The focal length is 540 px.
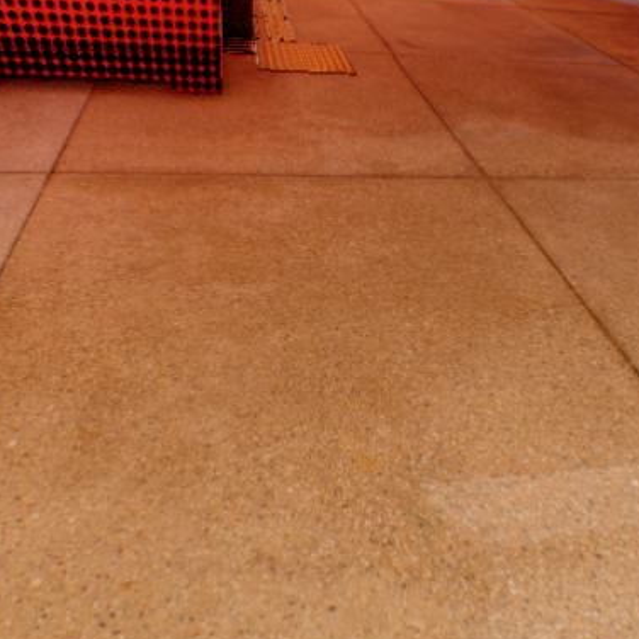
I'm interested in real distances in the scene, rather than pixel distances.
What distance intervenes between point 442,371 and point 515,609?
0.49m

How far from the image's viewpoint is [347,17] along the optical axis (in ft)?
11.8

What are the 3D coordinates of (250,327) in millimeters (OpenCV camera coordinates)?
(-160, 14, 1287)

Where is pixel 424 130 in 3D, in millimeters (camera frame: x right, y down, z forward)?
(445, -810, 2244)

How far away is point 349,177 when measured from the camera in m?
1.88

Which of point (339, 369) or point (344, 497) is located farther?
point (339, 369)

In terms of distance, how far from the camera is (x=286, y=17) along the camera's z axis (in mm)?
3399

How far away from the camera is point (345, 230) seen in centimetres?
162

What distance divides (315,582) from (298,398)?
361 millimetres

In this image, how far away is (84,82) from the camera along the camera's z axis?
2342 mm

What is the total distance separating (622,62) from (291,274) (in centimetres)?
317

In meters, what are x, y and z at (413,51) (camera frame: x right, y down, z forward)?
(0.56, -1.60, 3.12)

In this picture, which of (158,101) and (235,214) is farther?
(158,101)

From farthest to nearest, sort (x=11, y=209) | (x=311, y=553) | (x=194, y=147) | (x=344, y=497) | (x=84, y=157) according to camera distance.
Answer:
(x=194, y=147), (x=84, y=157), (x=11, y=209), (x=344, y=497), (x=311, y=553)

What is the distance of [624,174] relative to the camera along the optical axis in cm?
207

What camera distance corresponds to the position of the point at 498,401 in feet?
3.84

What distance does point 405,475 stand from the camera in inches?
40.4

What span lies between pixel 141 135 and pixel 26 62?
659 millimetres

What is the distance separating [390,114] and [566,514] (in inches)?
73.0

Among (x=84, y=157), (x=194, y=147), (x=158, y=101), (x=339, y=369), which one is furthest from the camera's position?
(x=158, y=101)

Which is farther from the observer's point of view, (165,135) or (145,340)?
(165,135)

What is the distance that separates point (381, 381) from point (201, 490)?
432 millimetres

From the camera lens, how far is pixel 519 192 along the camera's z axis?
6.19 ft
